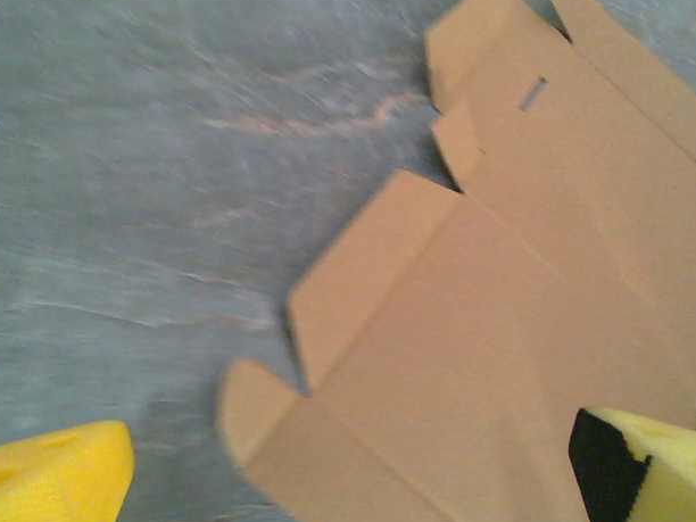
The camera is separated from point <470, 300> by 23.9 centimetres.
The direct distance between the paper box at pixel <497, 333> and point <364, 134> works out to 13.0 centimetres.
In the real scene, point <470, 300> and point <491, 336> are separated by 2.2 centimetres, point to point.
From the viewpoint of this photo, the paper box at pixel <497, 333> is 23.8 centimetres away.
The depth of point <364, 134> is 24.9 centimetres.
The camera is separated from point <296, 208> by 22.3 centimetres.
